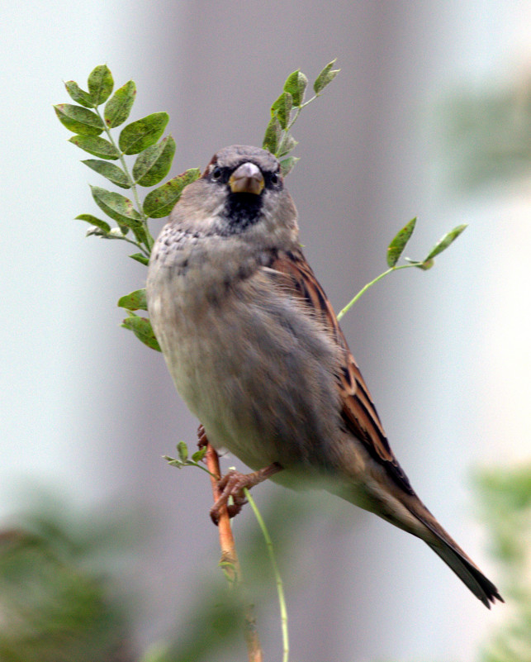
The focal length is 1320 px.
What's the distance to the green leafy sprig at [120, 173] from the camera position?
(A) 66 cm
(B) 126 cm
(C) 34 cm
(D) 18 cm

C

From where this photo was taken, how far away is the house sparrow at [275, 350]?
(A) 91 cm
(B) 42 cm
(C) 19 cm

B

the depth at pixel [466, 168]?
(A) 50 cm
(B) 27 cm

B

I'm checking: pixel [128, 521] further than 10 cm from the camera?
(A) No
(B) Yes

B

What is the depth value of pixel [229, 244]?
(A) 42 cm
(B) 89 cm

A

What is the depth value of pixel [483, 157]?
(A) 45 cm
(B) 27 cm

B

